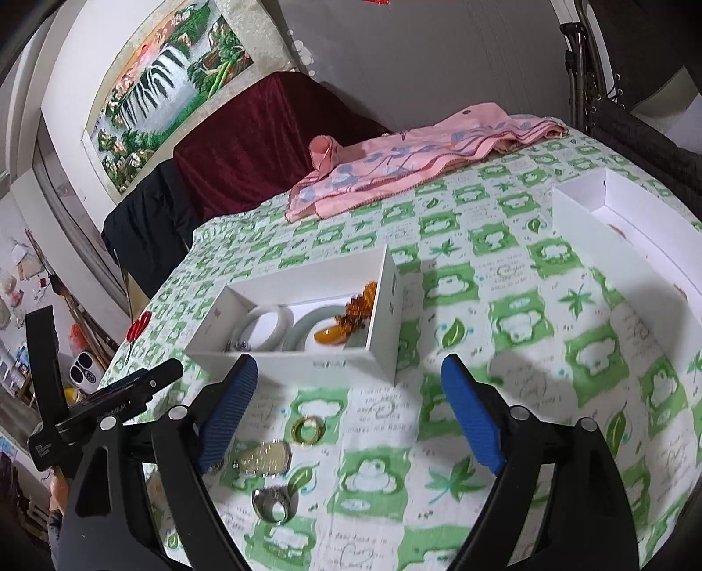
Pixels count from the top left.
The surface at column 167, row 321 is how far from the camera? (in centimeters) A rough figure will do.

40 cm.

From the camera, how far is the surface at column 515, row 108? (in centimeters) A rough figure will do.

51 cm.

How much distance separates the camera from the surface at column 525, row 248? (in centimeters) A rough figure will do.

19 cm.

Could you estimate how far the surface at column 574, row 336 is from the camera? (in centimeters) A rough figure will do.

12 cm.

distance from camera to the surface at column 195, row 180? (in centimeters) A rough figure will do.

63 cm.

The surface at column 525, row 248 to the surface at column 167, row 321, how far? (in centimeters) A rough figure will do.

52 cm.

